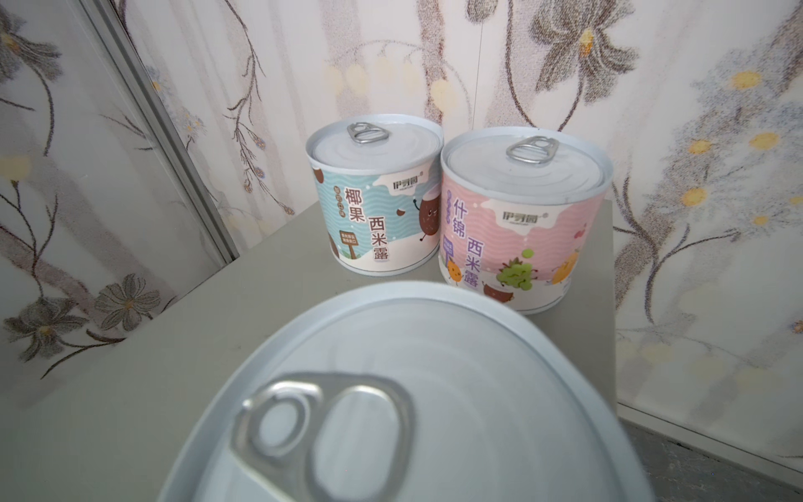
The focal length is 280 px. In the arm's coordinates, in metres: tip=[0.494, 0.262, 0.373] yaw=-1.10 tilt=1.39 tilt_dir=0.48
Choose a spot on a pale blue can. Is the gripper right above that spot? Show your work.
Pale blue can: pixel (373, 195)
Where the gripper would land: (412, 428)
Offset right in the picture ~ -0.015 m
Offset up in the picture ~ 0.074 m
Picture right, in the arm's axes = (cos(yaw), sin(yaw)) = (cos(-1.10), sin(-1.10)) = (0.454, -0.891)
Picture up, in the arm's axes = (-sin(yaw), cos(yaw)) = (0.891, 0.454)
Move = offset right * picture right + offset up * picture up = -0.015 * (0.454, -0.891) + 0.074 * (0.891, 0.454) = (0.059, 0.047) m
Target = tip + move = (0.494, 0.262) + (0.059, 0.047) = (0.553, 0.309) m
Length of the move = sqrt(0.059**2 + 0.047**2) = 0.075 m
Lined up (within 0.02 m)? 0.075 >= 0.02, so no
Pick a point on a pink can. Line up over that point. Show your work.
Pink can: pixel (521, 217)
Where the gripper would land: (412, 428)
Offset right in the picture ~ 0.046 m
Offset up in the picture ~ 0.048 m
Picture right, in the arm's axes = (cos(yaw), sin(yaw)) = (cos(-1.10), sin(-1.10)) = (0.454, -0.891)
Picture up, in the arm's axes = (-sin(yaw), cos(yaw)) = (0.891, 0.454)
Move = offset right * picture right + offset up * picture up = 0.046 * (0.454, -0.891) + 0.048 * (0.891, 0.454) = (0.064, -0.019) m
Target = tip + move = (0.494, 0.262) + (0.064, -0.019) = (0.558, 0.243) m
Length of the move = sqrt(0.064**2 + (-0.019)**2) = 0.067 m
Lined up before moving (within 0.02 m)? 0.067 >= 0.02, so no
